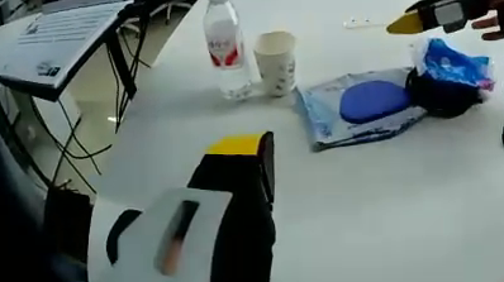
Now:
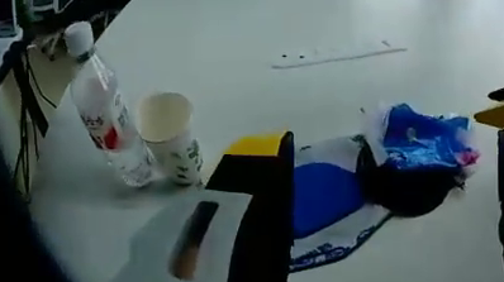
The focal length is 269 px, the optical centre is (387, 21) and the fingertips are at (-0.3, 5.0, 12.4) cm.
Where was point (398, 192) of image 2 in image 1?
[433, 96]
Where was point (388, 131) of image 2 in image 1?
[428, 54]
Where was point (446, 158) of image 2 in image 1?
[470, 80]
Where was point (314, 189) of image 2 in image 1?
[374, 95]
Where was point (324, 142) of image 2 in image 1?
[384, 70]
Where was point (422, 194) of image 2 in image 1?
[451, 102]
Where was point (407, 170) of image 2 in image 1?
[440, 80]
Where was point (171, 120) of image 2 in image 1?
[281, 45]
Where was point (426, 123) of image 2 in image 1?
[456, 56]
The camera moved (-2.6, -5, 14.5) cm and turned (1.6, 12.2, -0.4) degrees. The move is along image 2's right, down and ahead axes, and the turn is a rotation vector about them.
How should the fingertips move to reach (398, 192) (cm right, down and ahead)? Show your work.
In image 1: (433, 96)
Lens distortion: too large to triangulate
Depth by eye: about 22.9 cm
Right of the camera: about 1.0 cm
Down from the camera: about 17.1 cm
Offset = (right, down, depth) - fingertips = (1.0, 17.1, 22.9) - (-0.3, 5.0, 12.4) = (1.3, 12.1, 10.5) cm
Between the fingers? no
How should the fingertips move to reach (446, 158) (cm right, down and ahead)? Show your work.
In image 1: (470, 80)
Lens distortion: too large to triangulate
Depth by eye: about 26.6 cm
Right of the camera: about 6.5 cm
Down from the camera: about 15.2 cm
Offset = (right, down, depth) - fingertips = (6.5, 15.2, 26.6) - (-0.3, 5.0, 12.4) = (6.8, 10.2, 14.2) cm
Between the fingers? no
